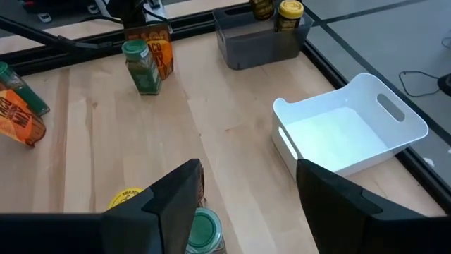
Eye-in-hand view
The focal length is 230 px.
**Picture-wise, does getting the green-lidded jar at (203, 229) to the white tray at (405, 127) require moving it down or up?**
Up.

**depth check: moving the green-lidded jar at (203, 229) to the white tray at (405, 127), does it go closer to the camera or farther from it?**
Farther.

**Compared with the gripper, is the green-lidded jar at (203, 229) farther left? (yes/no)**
Yes.

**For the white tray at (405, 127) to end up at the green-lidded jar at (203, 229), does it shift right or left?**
Left.

